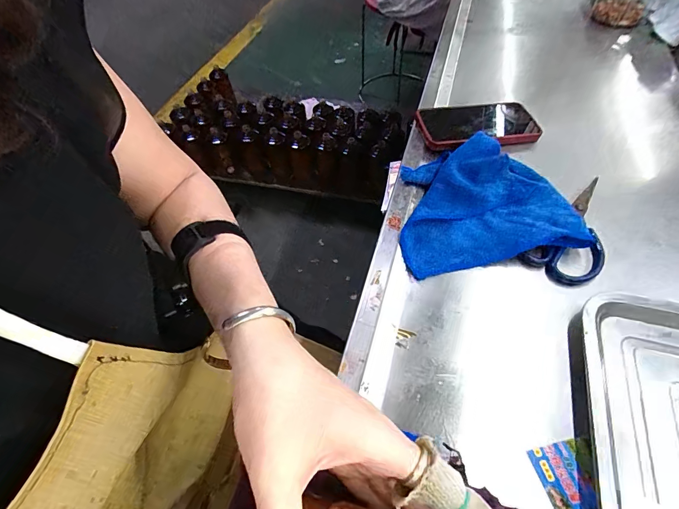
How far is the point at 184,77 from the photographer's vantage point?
177.8 centimetres

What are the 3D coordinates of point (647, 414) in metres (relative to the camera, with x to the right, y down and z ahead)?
(0.254, 0.133, 0.293)

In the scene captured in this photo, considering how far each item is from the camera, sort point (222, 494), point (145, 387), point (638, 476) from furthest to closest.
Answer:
point (222, 494) > point (638, 476) > point (145, 387)

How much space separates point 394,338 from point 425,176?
0.711 feet

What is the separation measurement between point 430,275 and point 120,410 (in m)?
0.29

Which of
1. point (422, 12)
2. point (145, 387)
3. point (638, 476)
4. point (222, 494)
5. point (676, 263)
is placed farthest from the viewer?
point (422, 12)

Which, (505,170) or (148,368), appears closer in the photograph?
(148,368)

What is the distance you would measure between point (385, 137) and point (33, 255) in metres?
1.11

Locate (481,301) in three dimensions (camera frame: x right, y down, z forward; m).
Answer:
(0.145, 0.048, 0.362)

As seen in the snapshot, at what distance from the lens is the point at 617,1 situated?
772 millimetres

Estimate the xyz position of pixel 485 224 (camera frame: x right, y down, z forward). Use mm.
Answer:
(170, -35, 412)

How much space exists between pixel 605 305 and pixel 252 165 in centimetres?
123.4

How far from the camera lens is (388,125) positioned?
126.1 cm

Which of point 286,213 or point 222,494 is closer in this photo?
point 222,494

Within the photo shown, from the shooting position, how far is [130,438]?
19.4 centimetres

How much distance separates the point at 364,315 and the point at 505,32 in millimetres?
1351

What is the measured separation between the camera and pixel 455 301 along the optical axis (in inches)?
14.16

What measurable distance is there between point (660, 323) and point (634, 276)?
0.256 ft

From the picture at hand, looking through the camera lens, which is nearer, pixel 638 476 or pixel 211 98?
pixel 638 476

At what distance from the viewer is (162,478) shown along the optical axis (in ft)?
0.98

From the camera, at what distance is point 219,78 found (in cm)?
145.5

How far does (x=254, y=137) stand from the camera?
1.27m

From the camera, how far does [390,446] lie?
6.96 inches
